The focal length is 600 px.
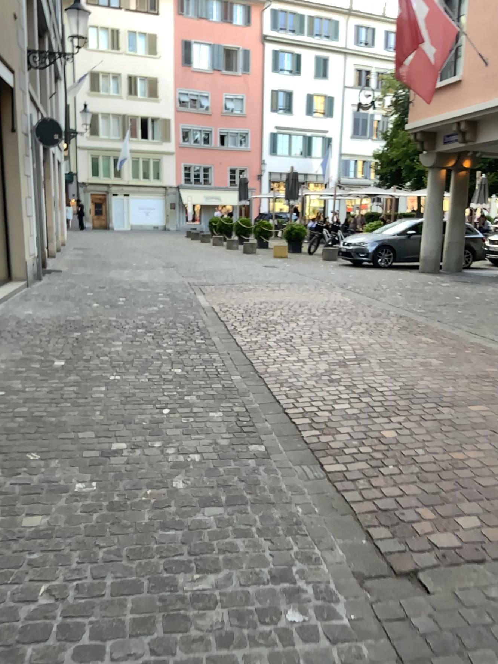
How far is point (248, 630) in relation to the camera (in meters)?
1.89

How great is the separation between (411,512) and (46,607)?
1576 mm

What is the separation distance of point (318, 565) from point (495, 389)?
282 centimetres

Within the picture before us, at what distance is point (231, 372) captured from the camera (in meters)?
4.97

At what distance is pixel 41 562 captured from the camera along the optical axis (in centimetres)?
221

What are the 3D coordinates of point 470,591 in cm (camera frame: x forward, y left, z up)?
(212, -79, -92)

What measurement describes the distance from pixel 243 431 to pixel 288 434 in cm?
28

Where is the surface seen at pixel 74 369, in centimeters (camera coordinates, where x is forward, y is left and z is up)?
(478, 139, -30)

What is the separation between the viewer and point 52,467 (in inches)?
120

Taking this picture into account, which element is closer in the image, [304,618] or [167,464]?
[304,618]

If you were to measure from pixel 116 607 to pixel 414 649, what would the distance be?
37.5 inches

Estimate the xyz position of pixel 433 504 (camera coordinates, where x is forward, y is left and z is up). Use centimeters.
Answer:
(276, -86, -80)

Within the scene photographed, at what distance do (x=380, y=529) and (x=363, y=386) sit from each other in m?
2.15

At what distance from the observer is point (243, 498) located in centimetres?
281

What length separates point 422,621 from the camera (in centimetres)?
196

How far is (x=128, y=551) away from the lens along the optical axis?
2308 millimetres

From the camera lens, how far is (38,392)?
4256 mm

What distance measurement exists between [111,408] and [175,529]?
1648 mm

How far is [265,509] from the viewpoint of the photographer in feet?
8.88
